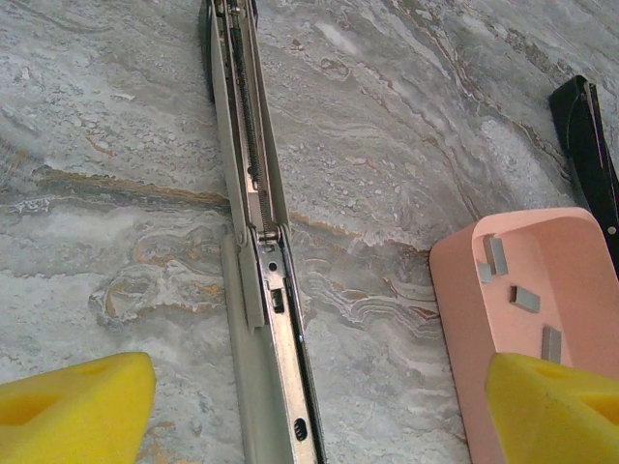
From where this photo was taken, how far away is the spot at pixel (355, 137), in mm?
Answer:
about 247mm
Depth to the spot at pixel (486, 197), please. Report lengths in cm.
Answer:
about 28.7cm
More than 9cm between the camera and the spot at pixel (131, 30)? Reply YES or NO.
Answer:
YES
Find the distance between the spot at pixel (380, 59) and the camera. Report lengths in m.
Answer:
about 0.273m
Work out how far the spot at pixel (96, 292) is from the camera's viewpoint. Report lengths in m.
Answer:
about 0.166m
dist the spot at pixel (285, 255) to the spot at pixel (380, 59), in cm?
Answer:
about 17.7cm
